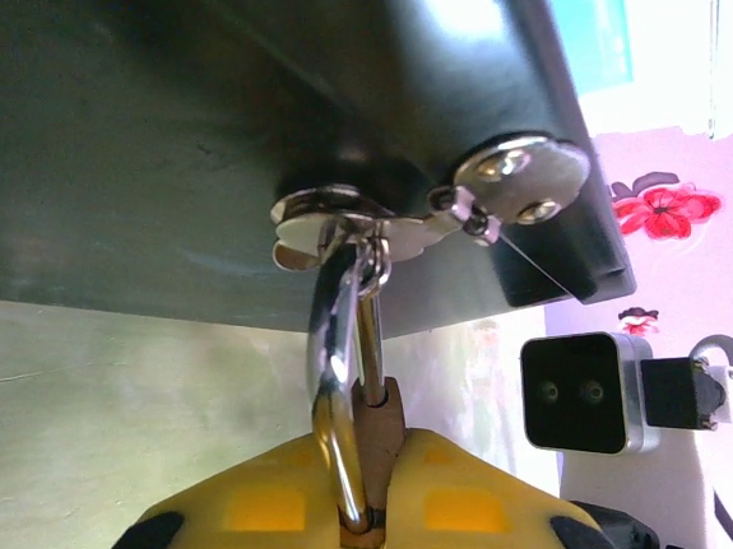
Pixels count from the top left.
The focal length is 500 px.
Q: How far back from the lens is the point at [129, 217]?
A: 65 millimeters
Q: Give the depth of the point at [413, 524] relative to the camera.
A: 63 millimeters
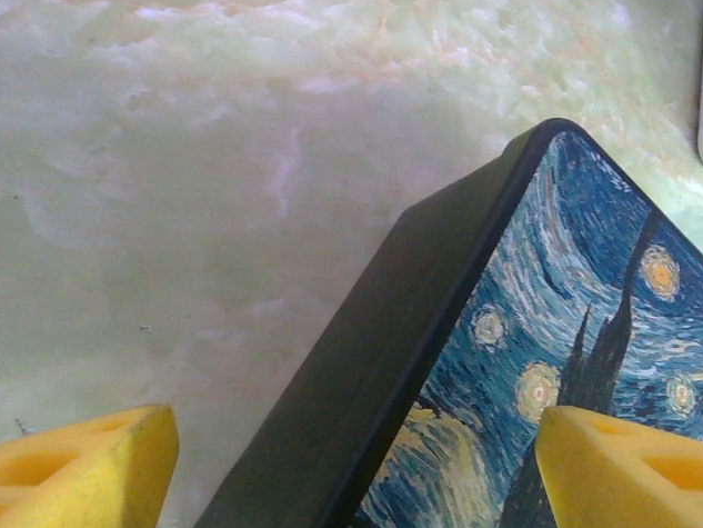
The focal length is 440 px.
Q: How far back from the lens is the point at [153, 67]?
A: 169 millimeters
Q: Give the depth of the point at [570, 170] relative to the camera.
A: 127 millimeters
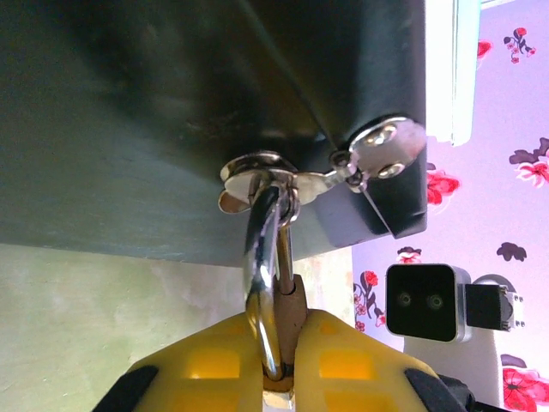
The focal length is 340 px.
Q: How far back from the lens is the point at [135, 333]?
A: 147 millimeters
Q: Give the depth of the point at [228, 344] relative to the camera.
A: 73 millimeters
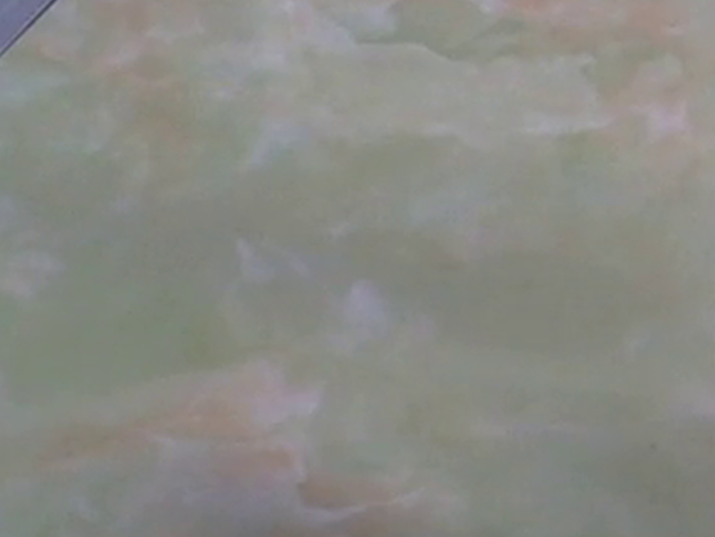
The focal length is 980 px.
Q: How far back from the lens is the point at [411, 105]?
A: 246 millimeters
Q: Give the depth of the point at [503, 16] relative to the camera.
A: 265 millimeters
